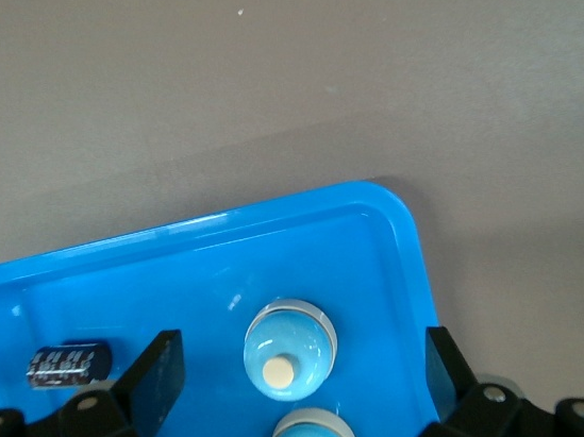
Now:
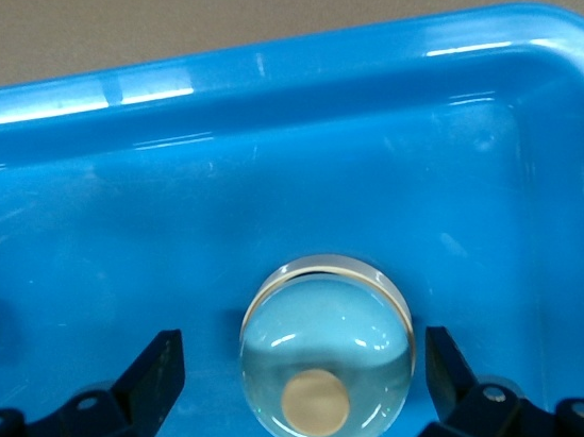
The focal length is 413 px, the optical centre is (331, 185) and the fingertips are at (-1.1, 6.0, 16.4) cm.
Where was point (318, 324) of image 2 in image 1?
[280, 335]
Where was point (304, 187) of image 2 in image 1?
[273, 264]
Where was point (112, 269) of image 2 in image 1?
[177, 311]
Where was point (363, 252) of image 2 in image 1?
[307, 296]
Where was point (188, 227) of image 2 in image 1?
[214, 289]
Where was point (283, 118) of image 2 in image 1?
[259, 233]
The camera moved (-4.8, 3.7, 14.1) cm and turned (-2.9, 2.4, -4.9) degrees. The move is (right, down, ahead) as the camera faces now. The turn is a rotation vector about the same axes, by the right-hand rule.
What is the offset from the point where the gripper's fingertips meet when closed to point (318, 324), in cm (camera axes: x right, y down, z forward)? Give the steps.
Same point in image 1: (280, 335)
Lens distortion: small
Without the rotation = (280, 335) rotated by (2.9, -2.4, 4.9) degrees = (252, 307)
Parallax in x = 252 - 318 = -66 px
Pixels from centre = 252 - 331 = -79 px
Depth = (focal length × move right - pixels from centre × move ahead) / parallax = (413 × (-4.8) - (-79) × 14.1) / (-66) = (-1982.4 - (-1113.9)) / (-66) = -868.5 / (-66) = 13.2 cm
Right of the camera = (x - centre x) × depth / focal length = (318 - 331) × 13.2 / 413 = -0.4 cm
Down from the camera = (y - centre y) × depth / focal length = (324 - 185) × 13.2 / 413 = 4.4 cm
Offset = (right, down, depth) - fingertips = (-0.4, 4.4, 13.2) - (-1.1, 6.0, 16.4) = (0.7, -1.6, -3.2) cm
Between the fingers? no
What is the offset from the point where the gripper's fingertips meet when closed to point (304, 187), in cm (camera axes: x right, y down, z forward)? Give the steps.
Same point in image 1: (273, 264)
Lens distortion: small
Without the rotation = (273, 264) rotated by (2.9, -2.4, 4.9) degrees = (250, 237)
Parallax in x = 250 - 304 = -54 px
Pixels from centre = 250 - 331 = -81 px
Depth = (focal length × move right - pixels from centre × move ahead) / parallax = (413 × (-4.8) - (-81) × 14.1) / (-54) = (-1982.4 - (-1142.1)) / (-54) = -840.3 / (-54) = 15.6 cm
Right of the camera = (x - centre x) × depth / focal length = (304 - 331) × 15.6 / 413 = -1.0 cm
Down from the camera = (y - centre y) × depth / focal length = (187 - 185) × 15.6 / 413 = 0.1 cm
Offset = (right, down, depth) - fingertips = (-1.0, 0.1, 15.6) - (-1.1, 6.0, 16.4) = (0.1, -5.9, -0.8) cm
Between the fingers? no
